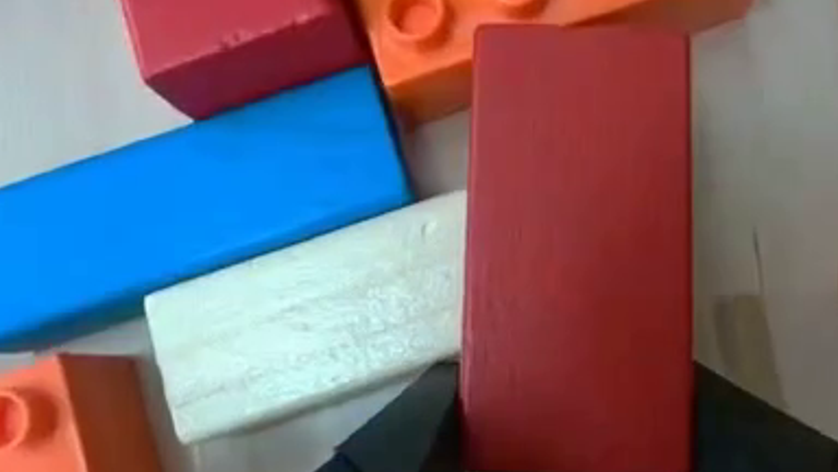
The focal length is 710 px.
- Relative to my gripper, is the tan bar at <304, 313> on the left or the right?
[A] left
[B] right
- A
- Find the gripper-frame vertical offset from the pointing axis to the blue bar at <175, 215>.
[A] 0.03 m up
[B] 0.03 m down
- A
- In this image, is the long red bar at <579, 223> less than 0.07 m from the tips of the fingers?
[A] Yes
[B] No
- A
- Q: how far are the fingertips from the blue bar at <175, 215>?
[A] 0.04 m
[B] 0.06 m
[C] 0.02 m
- B
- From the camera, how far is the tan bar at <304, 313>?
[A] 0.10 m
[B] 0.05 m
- A
